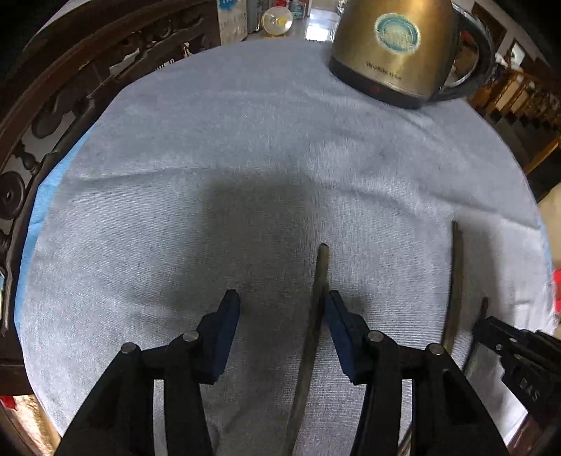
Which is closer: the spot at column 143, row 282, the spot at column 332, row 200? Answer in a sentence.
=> The spot at column 143, row 282 is nearer the lens.
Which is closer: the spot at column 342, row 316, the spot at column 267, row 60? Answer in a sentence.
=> The spot at column 342, row 316 is nearer the lens.
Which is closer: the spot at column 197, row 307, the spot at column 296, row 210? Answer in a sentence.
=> The spot at column 197, row 307 is nearer the lens.
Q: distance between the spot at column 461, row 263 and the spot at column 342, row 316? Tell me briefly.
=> Close to 13.8 centimeters.
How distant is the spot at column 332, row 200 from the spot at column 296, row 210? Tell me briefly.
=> Just about 2.8 centimeters.
